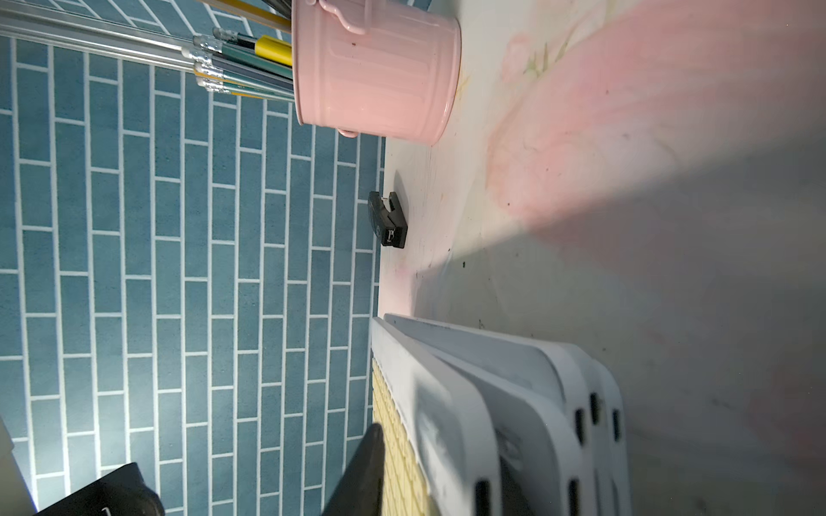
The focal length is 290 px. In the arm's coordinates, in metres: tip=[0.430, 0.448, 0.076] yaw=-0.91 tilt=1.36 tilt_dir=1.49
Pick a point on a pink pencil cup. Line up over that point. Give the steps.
Pink pencil cup: pixel (379, 76)
Where the gripper would land: (559, 422)
Offset right in the picture ~ -0.064 m
Offset up in the picture ~ 0.197 m
Picture right, in the arm's axes = (cos(yaw), sin(yaw)) = (cos(-0.91), sin(-0.91)) = (0.614, -0.790)
Picture up, in the arm's axes = (-sin(yaw), cos(yaw)) = (0.790, 0.614)
Move = offset right * picture right + offset up * picture up = -0.064 * (0.614, -0.790) + 0.197 * (0.790, 0.614) = (0.116, 0.172) m
Target = tip + move = (0.430, 0.448) + (0.116, 0.172) = (0.546, 0.620) m
Length of the move = sqrt(0.116**2 + 0.172**2) = 0.207 m
Already lined up (within 0.02 m)? 0.207 >= 0.02, so no
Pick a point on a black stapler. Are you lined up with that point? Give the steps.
Black stapler: pixel (388, 218)
Where the gripper would land: (559, 422)
Offset right in the picture ~ -0.226 m
Offset up in the picture ~ 0.169 m
Picture right, in the arm's axes = (cos(yaw), sin(yaw)) = (cos(-0.91), sin(-0.91)) = (0.614, -0.790)
Picture up, in the arm's axes = (-sin(yaw), cos(yaw)) = (0.790, 0.614)
Move = offset right * picture right + offset up * picture up = -0.226 * (0.614, -0.790) + 0.169 * (0.790, 0.614) = (-0.005, 0.282) m
Target = tip + move = (0.430, 0.448) + (-0.005, 0.282) = (0.425, 0.730) m
Length of the move = sqrt((-0.005)**2 + 0.282**2) = 0.282 m
Lined up (within 0.02 m)? 0.282 >= 0.02, so no
